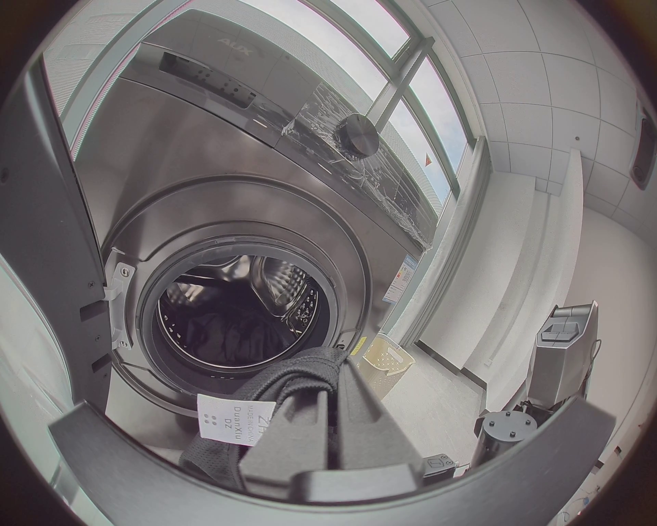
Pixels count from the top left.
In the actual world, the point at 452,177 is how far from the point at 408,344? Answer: About 204.3 cm apart.
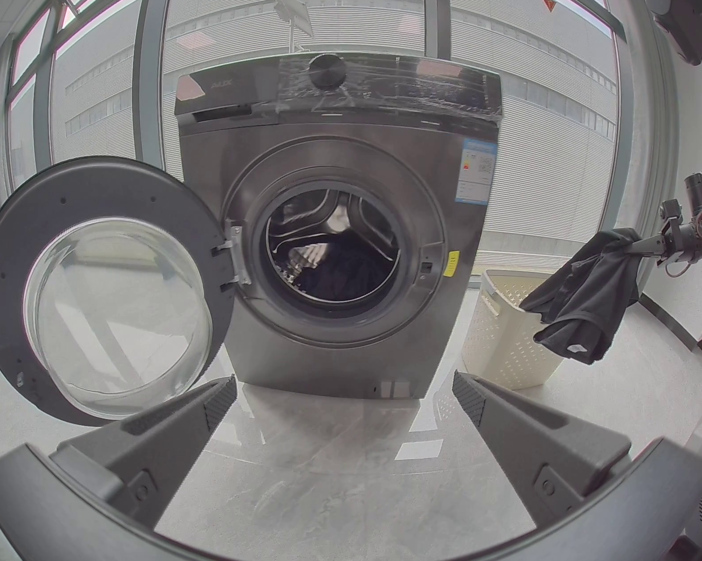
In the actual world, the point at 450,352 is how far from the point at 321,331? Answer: About 59.4 cm apart.
